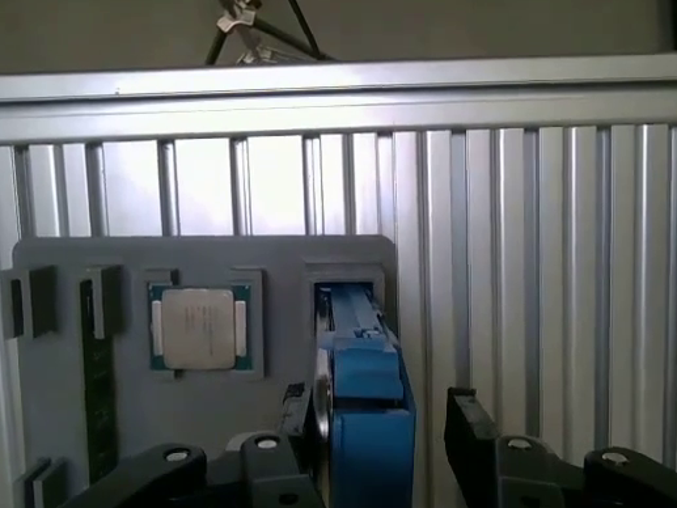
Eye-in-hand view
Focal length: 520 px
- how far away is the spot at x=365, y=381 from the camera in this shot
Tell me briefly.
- Approximately 5.8 inches.
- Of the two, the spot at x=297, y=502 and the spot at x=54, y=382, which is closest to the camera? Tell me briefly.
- The spot at x=297, y=502, I think.
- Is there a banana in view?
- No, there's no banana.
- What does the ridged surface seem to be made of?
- Silvery metal, likely aluminium.
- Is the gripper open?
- Yes, its two fingers are spread apart.
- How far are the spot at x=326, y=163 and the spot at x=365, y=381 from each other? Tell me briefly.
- I get 6.3 inches.
